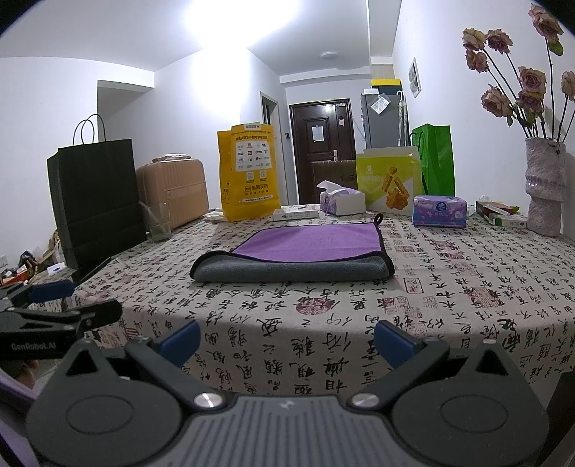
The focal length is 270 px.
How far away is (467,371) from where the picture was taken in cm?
5.8

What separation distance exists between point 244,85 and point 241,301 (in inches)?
139.90

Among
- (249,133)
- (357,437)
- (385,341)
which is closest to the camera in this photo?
(357,437)

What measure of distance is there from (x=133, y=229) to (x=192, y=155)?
112.40 inches

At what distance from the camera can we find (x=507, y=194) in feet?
2.538

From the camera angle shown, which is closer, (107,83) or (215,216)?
(215,216)

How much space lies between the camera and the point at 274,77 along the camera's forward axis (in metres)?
3.972

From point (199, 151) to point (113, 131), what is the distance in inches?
73.80

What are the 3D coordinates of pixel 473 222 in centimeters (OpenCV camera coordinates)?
(48.0, -9.4, 57.3)

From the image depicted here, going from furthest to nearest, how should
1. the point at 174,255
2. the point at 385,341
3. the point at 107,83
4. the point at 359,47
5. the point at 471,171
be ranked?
the point at 359,47
the point at 107,83
the point at 471,171
the point at 174,255
the point at 385,341

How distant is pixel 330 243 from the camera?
0.512 m

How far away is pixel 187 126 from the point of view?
9.862 ft

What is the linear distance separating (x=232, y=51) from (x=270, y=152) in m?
2.952

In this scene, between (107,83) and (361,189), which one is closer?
(361,189)

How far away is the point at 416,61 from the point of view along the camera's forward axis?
5.582 ft

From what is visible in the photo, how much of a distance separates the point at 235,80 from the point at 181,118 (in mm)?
880

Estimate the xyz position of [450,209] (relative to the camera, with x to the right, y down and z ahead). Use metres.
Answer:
(0.372, -0.113, 0.527)

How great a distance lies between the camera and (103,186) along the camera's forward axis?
0.577 metres

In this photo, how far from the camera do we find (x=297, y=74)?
4.131 m

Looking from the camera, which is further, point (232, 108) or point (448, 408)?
point (232, 108)

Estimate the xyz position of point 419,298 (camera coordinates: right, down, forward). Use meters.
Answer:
(0.152, 0.046, 0.284)

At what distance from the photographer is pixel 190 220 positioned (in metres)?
0.918

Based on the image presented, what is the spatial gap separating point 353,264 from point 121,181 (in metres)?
0.667
